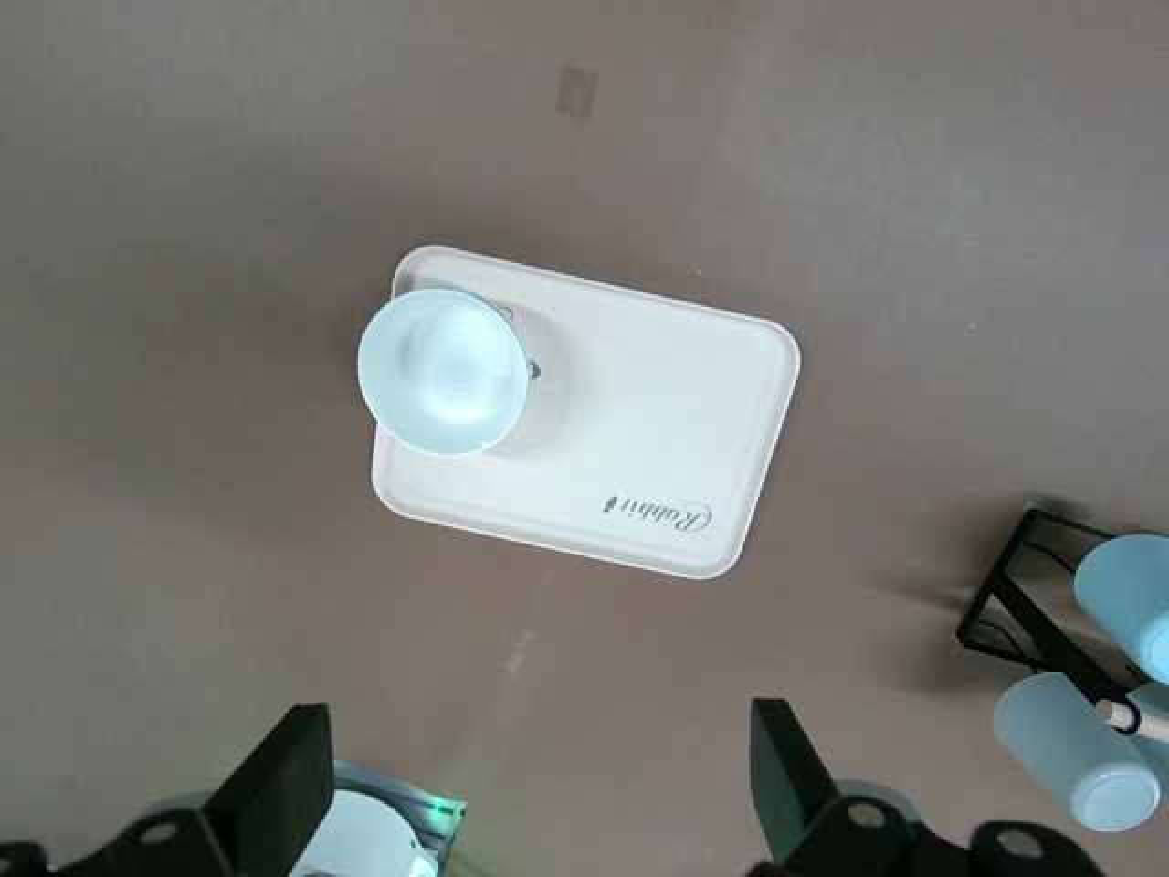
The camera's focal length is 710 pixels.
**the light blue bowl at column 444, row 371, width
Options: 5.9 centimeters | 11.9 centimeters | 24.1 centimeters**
11.9 centimeters

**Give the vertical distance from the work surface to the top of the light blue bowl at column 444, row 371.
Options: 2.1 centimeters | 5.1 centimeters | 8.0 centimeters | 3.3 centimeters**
5.1 centimeters

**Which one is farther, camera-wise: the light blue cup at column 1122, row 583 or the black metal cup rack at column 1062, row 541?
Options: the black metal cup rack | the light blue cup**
the black metal cup rack

